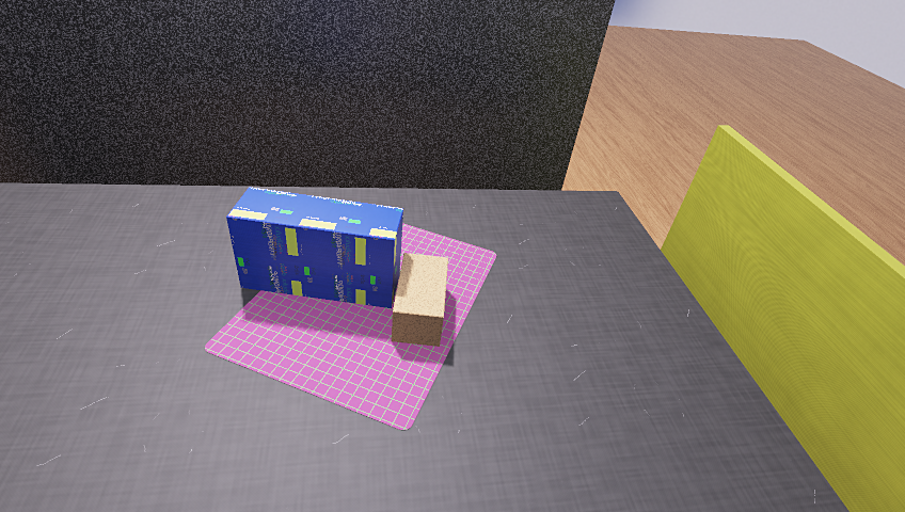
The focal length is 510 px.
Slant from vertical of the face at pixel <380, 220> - 90 degrees
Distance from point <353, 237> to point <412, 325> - 11.3 centimetres
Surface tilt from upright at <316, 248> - 0 degrees
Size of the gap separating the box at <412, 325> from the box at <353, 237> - 0.5 centimetres
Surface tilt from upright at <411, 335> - 0 degrees
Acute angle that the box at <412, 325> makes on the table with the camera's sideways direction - 87 degrees
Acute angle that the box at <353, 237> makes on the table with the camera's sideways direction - 5 degrees
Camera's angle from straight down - 51 degrees
